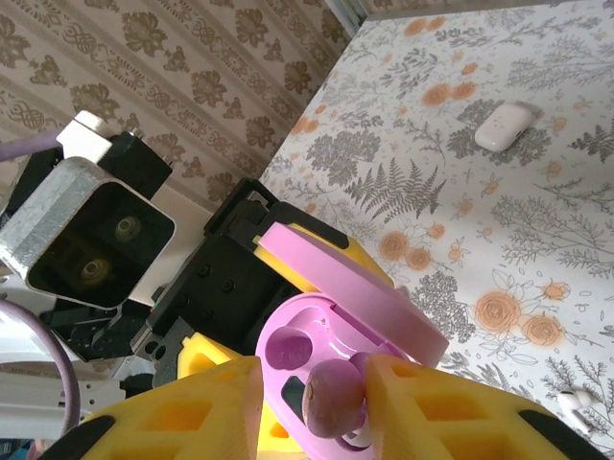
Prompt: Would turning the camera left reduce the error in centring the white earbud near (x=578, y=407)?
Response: no

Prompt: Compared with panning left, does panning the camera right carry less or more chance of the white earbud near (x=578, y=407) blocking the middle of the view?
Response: more

